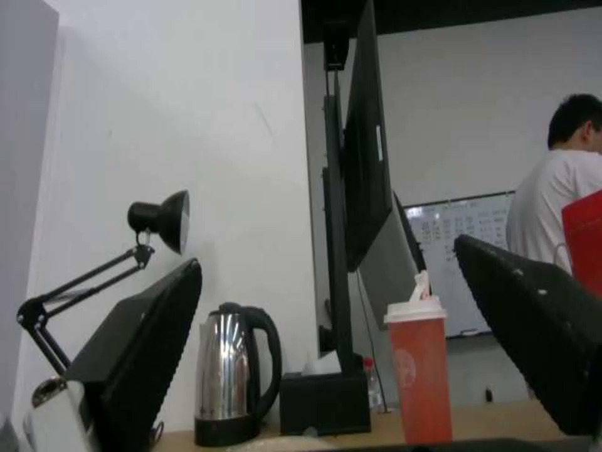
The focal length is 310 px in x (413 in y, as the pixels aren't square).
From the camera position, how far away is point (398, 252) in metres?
1.711

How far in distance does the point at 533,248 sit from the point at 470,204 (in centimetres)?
143.7

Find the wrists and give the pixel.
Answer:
[135,333]

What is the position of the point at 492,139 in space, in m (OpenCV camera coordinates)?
(1.812, -0.657, 2.913)

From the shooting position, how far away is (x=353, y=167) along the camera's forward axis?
43.46 inches

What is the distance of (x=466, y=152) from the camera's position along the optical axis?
2898mm

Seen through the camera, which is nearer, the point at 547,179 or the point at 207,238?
the point at 207,238

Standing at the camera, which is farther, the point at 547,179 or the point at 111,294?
the point at 547,179

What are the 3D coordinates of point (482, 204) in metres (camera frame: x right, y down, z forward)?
(1.517, -0.165, 2.578)

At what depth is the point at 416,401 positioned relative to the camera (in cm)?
41.8

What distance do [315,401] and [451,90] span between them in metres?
3.061

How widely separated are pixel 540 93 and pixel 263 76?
3.225 m

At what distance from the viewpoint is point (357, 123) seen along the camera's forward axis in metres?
1.025

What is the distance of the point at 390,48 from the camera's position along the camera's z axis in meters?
3.167

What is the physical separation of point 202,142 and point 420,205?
2.109 meters

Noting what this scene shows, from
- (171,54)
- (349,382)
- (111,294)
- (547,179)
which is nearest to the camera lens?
(349,382)

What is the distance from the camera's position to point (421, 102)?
9.935ft

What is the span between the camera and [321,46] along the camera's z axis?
3.367m
